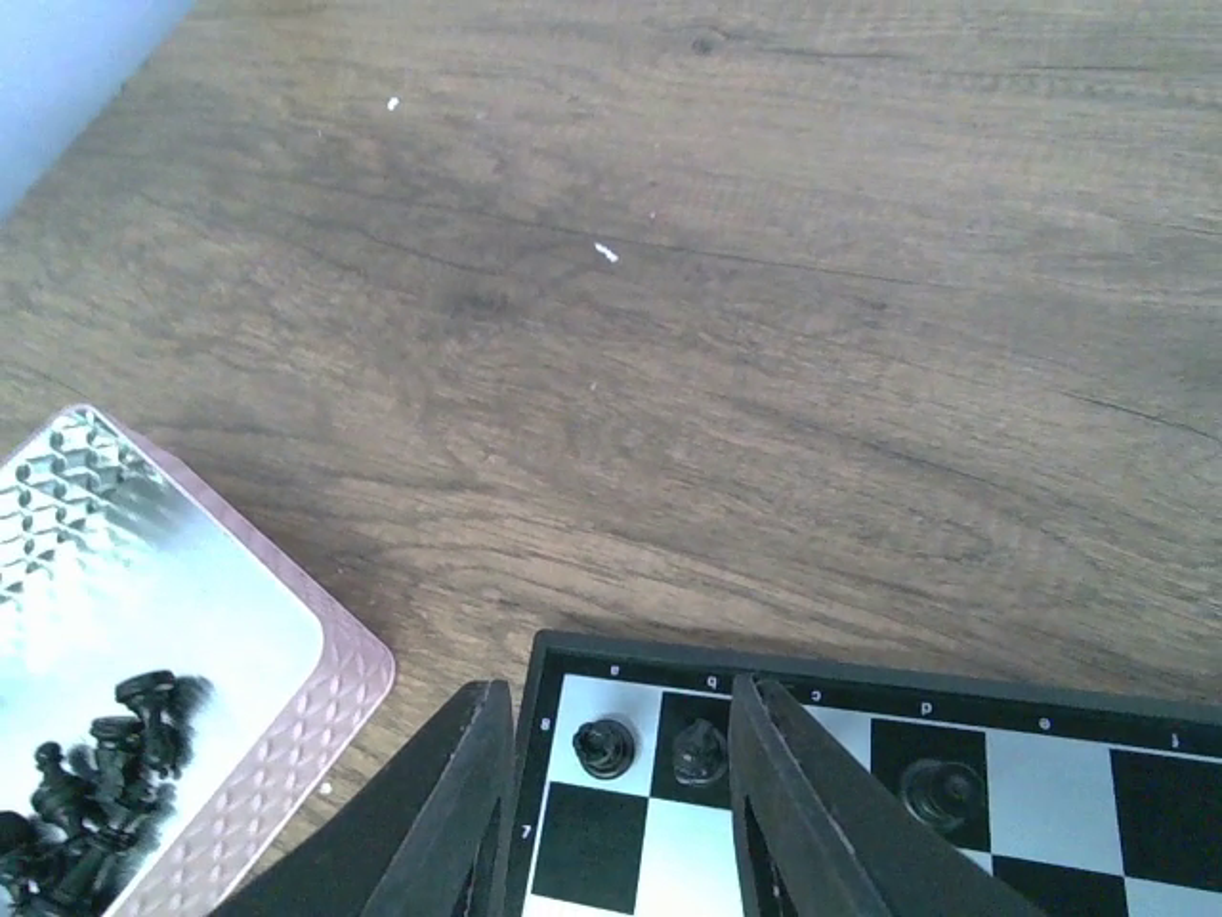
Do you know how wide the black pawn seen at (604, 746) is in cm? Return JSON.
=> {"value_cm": 1.8}
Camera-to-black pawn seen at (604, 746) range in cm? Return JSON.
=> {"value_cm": 22.8}
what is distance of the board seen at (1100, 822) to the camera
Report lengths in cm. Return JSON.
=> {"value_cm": 19.8}
